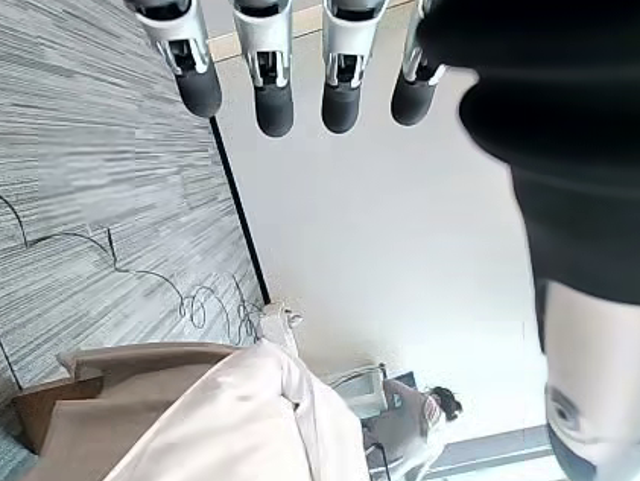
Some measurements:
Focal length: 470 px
Checking: how far is pixel column 98, row 430 from my camera right now? Roughly is fine. Say it as you would aloud.
Sixty centimetres
In this image, which is closer: pixel column 397, row 280 or pixel column 116, row 121?
Pixel column 116, row 121
depth from camera for pixel column 614, row 84
Roughly is fine. Say it as you would aloud.
Seven centimetres
From this vantage point, how far off is pixel column 79, row 422? Roughly is fine. Say it as you would aloud.
Sixty-two centimetres
Give the 3D distance separating pixel column 98, row 430 and pixel column 614, row 84. Roughly is fine. Say it as you would aloud.
Sixty-six centimetres
